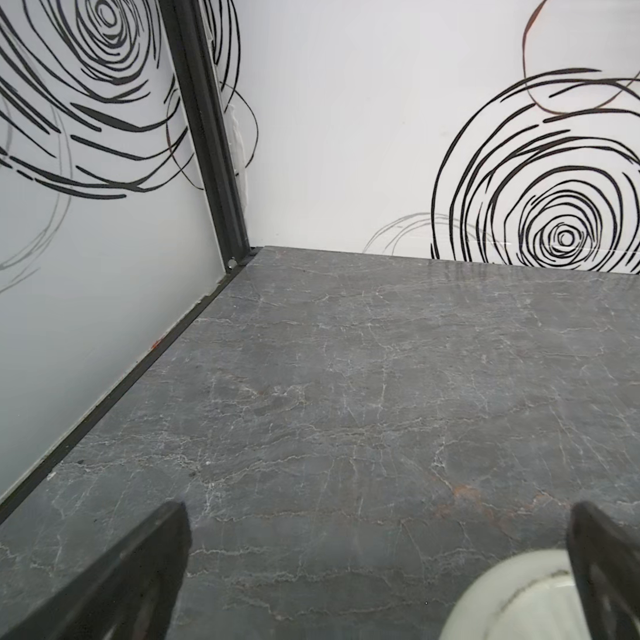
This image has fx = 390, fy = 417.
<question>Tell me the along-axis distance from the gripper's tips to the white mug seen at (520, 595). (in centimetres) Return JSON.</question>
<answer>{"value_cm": 4.4}</answer>
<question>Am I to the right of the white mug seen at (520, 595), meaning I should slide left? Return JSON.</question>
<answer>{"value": false}</answer>
